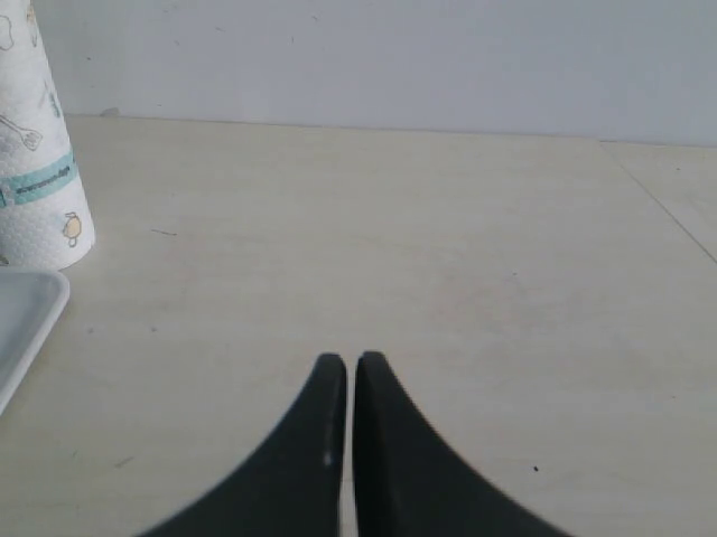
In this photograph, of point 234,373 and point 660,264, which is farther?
point 660,264

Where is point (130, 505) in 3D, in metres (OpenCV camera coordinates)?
(-0.109, 0.127, 0.270)

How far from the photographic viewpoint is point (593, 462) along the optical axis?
30.7cm

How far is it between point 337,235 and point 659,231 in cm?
30.2

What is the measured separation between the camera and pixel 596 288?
44.1 centimetres

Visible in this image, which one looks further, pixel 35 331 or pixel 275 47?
pixel 275 47

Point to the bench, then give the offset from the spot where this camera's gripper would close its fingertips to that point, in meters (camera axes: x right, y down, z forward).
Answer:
(448,246), offset (0.080, -0.029, 0.355)

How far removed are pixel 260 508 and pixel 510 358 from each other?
0.329m

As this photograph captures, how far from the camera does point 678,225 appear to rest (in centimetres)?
53.2

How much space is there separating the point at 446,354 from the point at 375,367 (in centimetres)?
26.8

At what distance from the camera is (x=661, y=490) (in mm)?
296

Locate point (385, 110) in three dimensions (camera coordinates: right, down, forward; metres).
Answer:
(0.036, -0.161, 0.665)

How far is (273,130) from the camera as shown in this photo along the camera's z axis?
2.166 ft

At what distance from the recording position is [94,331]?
1.199 feet

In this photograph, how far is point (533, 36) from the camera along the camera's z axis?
24.48 inches

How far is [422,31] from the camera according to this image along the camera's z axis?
0.614 m

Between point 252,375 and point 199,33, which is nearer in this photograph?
point 252,375

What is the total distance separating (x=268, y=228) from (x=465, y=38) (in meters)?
0.325
